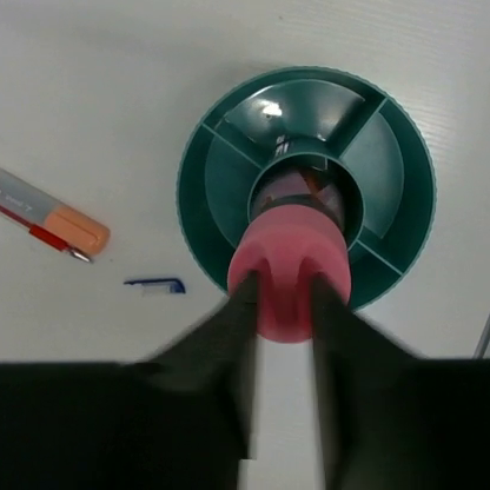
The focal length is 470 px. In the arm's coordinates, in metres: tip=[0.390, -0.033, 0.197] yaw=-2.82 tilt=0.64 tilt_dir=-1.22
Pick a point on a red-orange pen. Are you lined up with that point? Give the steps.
Red-orange pen: at (26, 207)
Going straight down, the gripper lands at: (284, 280)
Gap right in the image ≈ -0.209 m
Gap up in the image ≈ -0.021 m, ignoring height (the point only appears above the landing spot because of the viewpoint)
Image right, in the arm's axes = (cos(yaw), sin(yaw)) = (cos(-2.82), sin(-2.82)) = (-0.949, -0.316)
Image up, in the arm's axes = (-sin(yaw), cos(yaw)) = (0.316, -0.949)
Move = gap right × image right + gap up × image up = -0.209 × (-0.949, -0.316) + (-0.021) × (0.316, -0.949) = (0.192, 0.086) m
New position = tip + move = (0.390, -0.033) + (0.192, 0.086) = (0.582, 0.053) m
Length of the move = √(0.192² + 0.086²) = 0.210 m
Lined up (within 0.02 m)? 0.210 ≥ 0.02, so no
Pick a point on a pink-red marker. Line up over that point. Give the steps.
Pink-red marker: at (287, 249)
Going straight down, the gripper lands at: (284, 280)
Gap right in the image ≈ 0.002 m
Gap up in the image ≈ 0.011 m
Image right, in the arm's axes = (cos(yaw), sin(yaw)) = (cos(-2.82), sin(-2.82)) = (-0.949, -0.316)
Image up, in the arm's axes = (-sin(yaw), cos(yaw)) = (0.316, -0.949)
Move = gap right × image right + gap up × image up = 0.002 × (-0.949, -0.316) + 0.011 × (0.316, -0.949) = (0.002, -0.011) m
New position = tip + move = (0.390, -0.033) + (0.002, -0.011) = (0.392, -0.044) m
Length of the move = √(0.002² + (-0.011)²) = 0.011 m
Lined up before the move (within 0.02 m)? 0.011 < 0.02, so yes
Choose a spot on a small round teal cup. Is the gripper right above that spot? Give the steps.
Small round teal cup: at (191, 178)
Going straight down, the gripper lands at: (284, 280)
Gap right in the image ≈ -0.060 m
Gap up in the image ≈ 0.014 m
Image right, in the arm's axes = (cos(yaw), sin(yaw)) = (cos(-2.82), sin(-2.82)) = (-0.949, -0.316)
Image up, in the arm's axes = (-sin(yaw), cos(yaw)) = (0.316, -0.949)
Move = gap right × image right + gap up × image up = -0.060 × (-0.949, -0.316) + 0.014 × (0.316, -0.949) = (0.061, 0.006) m
New position = tip + move = (0.390, -0.033) + (0.061, 0.006) = (0.451, -0.027) m
Length of the move = √(0.061² + 0.006²) = 0.061 m
Lined up (within 0.02 m)? 0.061 ≥ 0.02, so no
